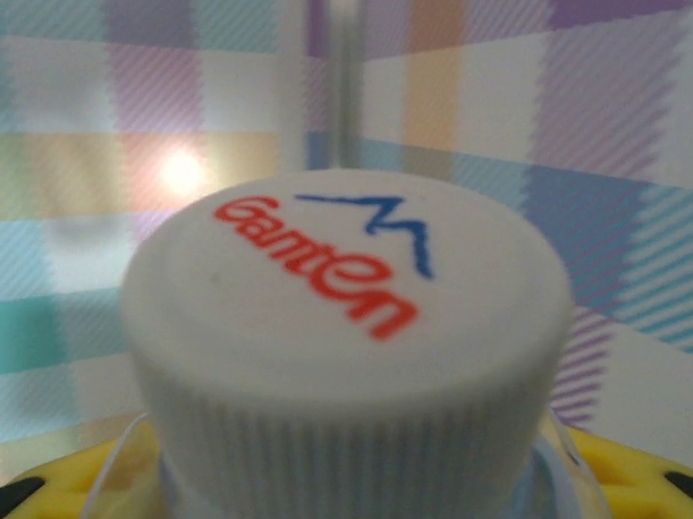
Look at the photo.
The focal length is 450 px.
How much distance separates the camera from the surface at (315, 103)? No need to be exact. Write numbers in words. Five hundred fifty-six millimetres
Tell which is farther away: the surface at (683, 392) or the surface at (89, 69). The surface at (89, 69)
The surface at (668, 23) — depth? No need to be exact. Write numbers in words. Two hundred thirty-four millimetres
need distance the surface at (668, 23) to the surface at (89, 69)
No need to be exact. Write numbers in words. Four hundred eighty-four millimetres
